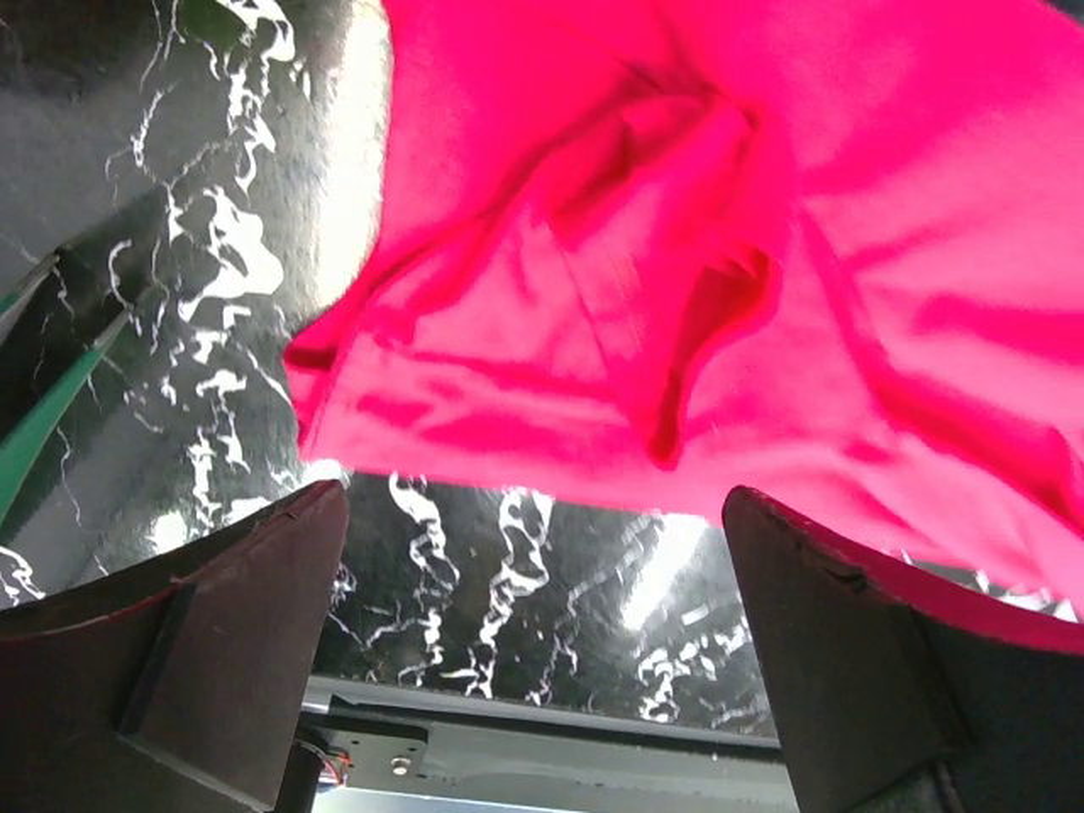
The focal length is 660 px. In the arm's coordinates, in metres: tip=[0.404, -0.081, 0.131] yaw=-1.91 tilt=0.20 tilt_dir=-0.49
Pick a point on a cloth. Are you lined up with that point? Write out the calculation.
Cloth: at (705, 246)
Where the gripper would land: (530, 280)
Error right in the picture: about 0.056 m
Error up in the picture: about 0.018 m
Picture right, in the arm's axes = (cos(yaw), sin(yaw)) = (cos(-1.91), sin(-1.91)) = (-0.333, -0.943)
Picture up, in the arm's axes = (-sin(yaw), cos(yaw)) = (0.943, -0.333)
Move = error right * picture right + error up * picture up = 0.056 * (-0.333, -0.943) + 0.018 * (0.943, -0.333) = (-0.002, -0.059) m
New position = tip + move = (0.404, -0.081) + (-0.002, -0.059) = (0.402, -0.140) m
Distance to move = sqrt((-0.002)^2 + (-0.059)^2) = 0.059 m
Lined up (within 0.02 m)? 0.059 >= 0.02, so no
